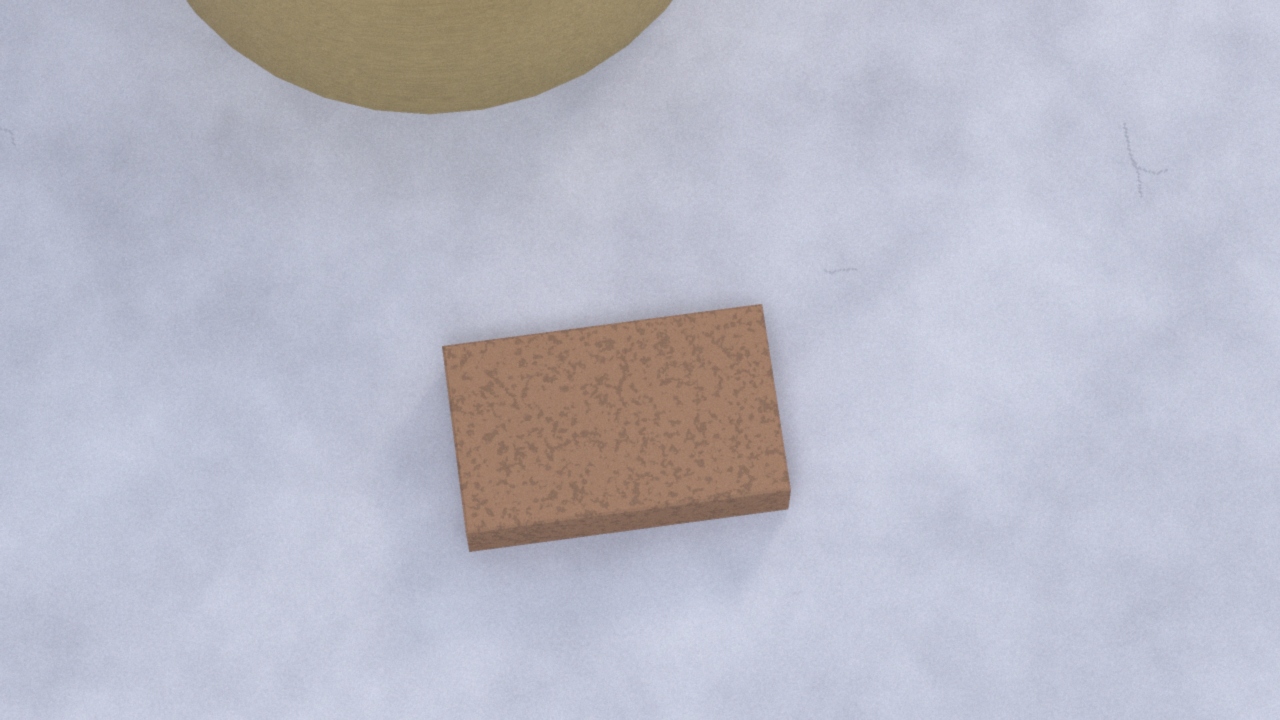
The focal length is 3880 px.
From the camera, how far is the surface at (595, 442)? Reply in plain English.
From the lens, the surface at (595, 442) is about 45.7 in away.
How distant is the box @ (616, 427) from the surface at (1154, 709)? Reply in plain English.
The actual distance between the surface at (1154, 709) and the box @ (616, 427) is close to 7.2 in.
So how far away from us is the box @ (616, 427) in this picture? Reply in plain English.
Relative to the camera, the box @ (616, 427) sits at a depth of 45.7 in.
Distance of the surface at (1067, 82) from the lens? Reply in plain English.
The camera sees the surface at (1067, 82) at a depth of 48.0 in.
